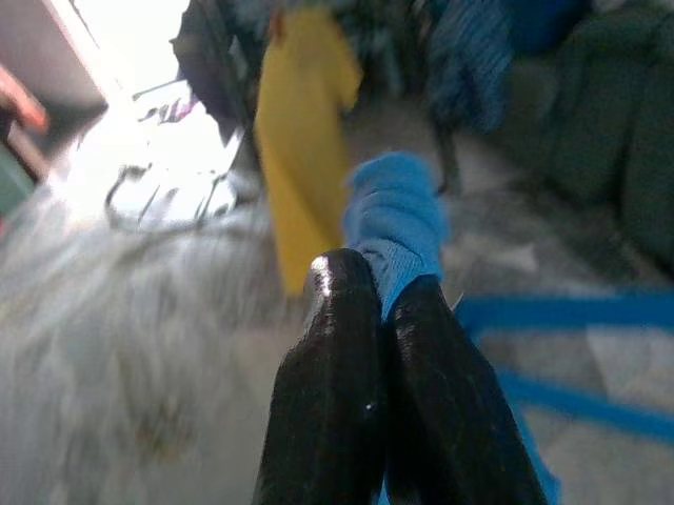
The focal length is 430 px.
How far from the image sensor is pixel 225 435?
0.97 m

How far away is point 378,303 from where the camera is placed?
7.4 centimetres

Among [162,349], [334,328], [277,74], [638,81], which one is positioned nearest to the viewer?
[334,328]

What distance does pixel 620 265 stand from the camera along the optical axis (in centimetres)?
108.0

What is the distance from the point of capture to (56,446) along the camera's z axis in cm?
103.3

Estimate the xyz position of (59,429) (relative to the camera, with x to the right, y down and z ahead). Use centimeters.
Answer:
(-70.5, 44.8, 106.3)

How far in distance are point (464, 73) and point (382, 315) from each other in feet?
2.55

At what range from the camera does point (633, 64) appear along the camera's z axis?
35.84 inches

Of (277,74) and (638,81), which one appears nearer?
(277,74)

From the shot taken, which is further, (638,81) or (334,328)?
(638,81)

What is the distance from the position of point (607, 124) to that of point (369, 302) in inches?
46.07

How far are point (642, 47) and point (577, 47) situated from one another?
0.14 meters

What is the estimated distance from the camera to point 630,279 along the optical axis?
3.430 feet

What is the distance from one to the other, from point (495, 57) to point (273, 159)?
0.42 meters

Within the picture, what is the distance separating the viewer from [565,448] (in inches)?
33.46

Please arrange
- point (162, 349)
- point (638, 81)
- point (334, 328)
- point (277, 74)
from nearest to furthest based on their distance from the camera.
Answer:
point (334, 328) < point (277, 74) < point (638, 81) < point (162, 349)

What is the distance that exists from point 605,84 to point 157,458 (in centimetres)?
133.5

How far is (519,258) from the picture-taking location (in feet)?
3.82

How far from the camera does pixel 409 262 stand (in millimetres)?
87

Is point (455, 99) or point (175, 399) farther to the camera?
point (175, 399)

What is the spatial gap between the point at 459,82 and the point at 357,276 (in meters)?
0.79

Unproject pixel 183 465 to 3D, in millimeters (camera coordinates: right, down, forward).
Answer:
(-347, 474, 938)

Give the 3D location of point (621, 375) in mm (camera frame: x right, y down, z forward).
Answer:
(605, 267, 914)
